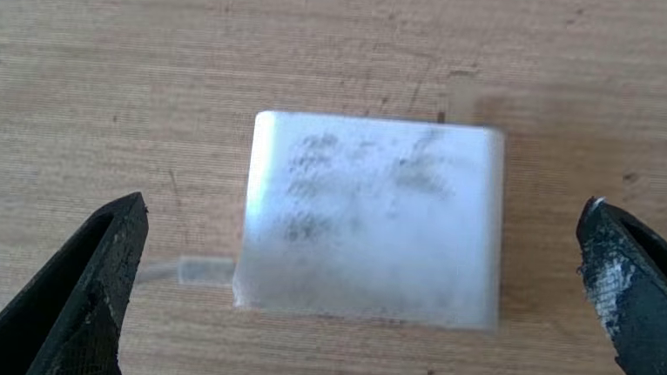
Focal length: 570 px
[INFO] range offset the spot at <138, 146> behind the spot at <386, 224>: 43 mm
[INFO] viewer distance to the spot at <526, 313>: 151 mm
[INFO] less depth (the spot at <6, 340> vs the spot at <513, 43>): The spot at <6, 340>
[INFO] nearer to lens (the spot at <496, 32> / the spot at <365, 207>): The spot at <365, 207>
